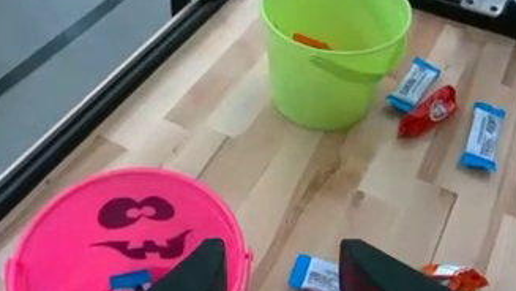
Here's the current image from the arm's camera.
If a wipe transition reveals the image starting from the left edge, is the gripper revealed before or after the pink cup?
after

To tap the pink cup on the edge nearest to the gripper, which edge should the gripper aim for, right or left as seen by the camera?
right

